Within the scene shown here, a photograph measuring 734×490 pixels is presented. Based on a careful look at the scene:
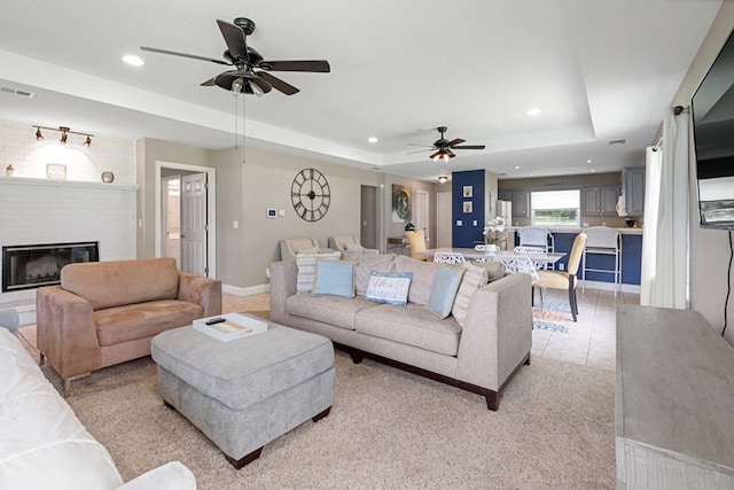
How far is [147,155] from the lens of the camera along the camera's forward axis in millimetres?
5051

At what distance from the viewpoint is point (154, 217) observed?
5.15 meters

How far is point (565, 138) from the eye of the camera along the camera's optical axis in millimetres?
5324

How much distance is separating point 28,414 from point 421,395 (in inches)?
80.9

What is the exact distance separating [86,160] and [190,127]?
172cm

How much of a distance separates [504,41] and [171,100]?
353cm

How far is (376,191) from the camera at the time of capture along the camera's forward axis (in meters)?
8.73

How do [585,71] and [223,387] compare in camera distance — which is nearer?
[223,387]

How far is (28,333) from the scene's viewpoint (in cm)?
367

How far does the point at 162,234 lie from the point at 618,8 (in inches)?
233

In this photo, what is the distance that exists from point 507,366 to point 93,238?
5404 millimetres

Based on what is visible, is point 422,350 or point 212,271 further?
point 212,271

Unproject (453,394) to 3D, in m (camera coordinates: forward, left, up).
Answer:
(2.48, -0.60, -1.03)

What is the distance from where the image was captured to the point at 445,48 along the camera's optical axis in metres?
2.89

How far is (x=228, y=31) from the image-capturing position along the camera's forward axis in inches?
85.6

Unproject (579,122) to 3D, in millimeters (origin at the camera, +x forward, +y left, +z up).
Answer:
(4855, -2883, 1663)

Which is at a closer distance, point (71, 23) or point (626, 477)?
point (626, 477)

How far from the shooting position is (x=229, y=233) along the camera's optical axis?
5797 millimetres

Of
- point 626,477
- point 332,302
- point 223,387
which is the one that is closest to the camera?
point 626,477

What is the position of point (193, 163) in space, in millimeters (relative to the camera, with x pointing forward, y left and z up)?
(5680, 2754, 1291)

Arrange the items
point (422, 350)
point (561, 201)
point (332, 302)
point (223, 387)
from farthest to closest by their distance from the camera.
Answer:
point (561, 201) > point (332, 302) > point (422, 350) > point (223, 387)

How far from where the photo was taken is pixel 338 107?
4379mm

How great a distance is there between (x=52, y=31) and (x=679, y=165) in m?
4.62
